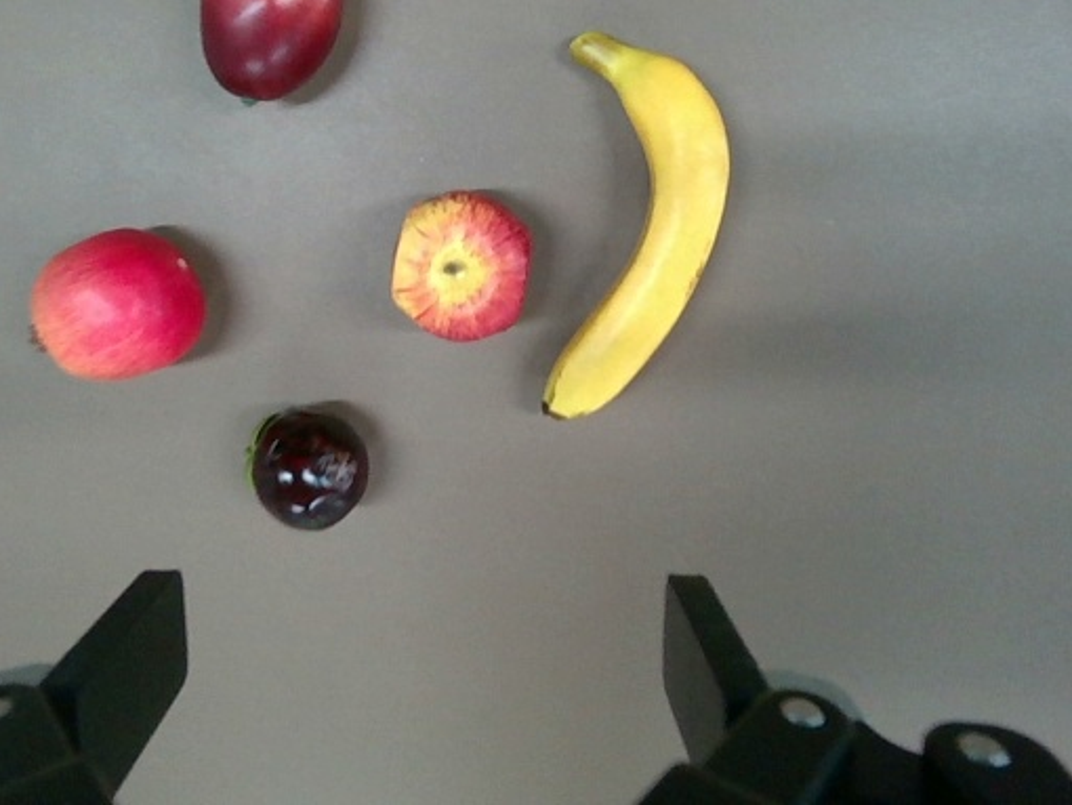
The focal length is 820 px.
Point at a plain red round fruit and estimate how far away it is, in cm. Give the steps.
Position in the image: (118, 303)
Endpoints: (34, 336), (196, 277)
Span in pixels = √((196 − 34)² + (336 − 277)²) = 172 px
Actual span ≈ 8.0 cm
Distance from the camera = focal length × actual span ÷ span in pixels = 820 × 8.0 ÷ 172 = 38.1 cm
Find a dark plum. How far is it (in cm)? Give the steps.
Position in the image: (312, 469)
Endpoints: (249, 470), (368, 470)
Span in pixels = 368 − 249 = 119 px
Actual span ≈ 6.0 cm
Distance from the camera = focal length × actual span ÷ span in pixels = 820 × 6.0 ÷ 119 = 41.3 cm
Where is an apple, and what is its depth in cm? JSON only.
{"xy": [463, 270], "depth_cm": 36.8}
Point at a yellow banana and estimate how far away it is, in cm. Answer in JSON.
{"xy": [648, 228], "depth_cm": 38.9}
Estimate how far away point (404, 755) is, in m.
0.49
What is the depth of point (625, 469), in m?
0.45
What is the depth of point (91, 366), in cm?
38.9
